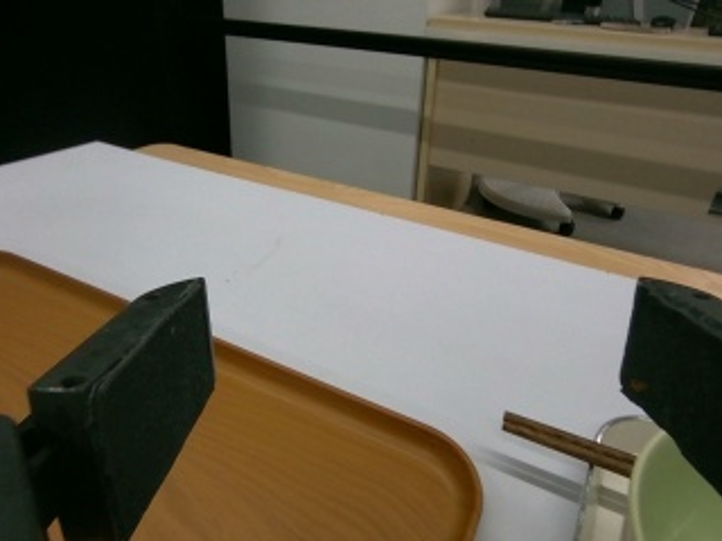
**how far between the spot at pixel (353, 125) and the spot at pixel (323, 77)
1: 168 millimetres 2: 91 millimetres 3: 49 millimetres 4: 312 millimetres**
1: 168 millimetres

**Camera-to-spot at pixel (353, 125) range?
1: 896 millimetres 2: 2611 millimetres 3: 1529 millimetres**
3: 1529 millimetres

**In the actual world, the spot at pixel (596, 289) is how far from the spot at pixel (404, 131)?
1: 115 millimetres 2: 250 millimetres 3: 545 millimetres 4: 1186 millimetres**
4: 1186 millimetres

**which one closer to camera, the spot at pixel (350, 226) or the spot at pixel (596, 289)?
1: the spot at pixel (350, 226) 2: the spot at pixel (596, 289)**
2: the spot at pixel (596, 289)

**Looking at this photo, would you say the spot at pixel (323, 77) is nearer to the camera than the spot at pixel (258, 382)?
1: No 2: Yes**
1: No

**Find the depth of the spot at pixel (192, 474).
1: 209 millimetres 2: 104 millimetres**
1: 209 millimetres

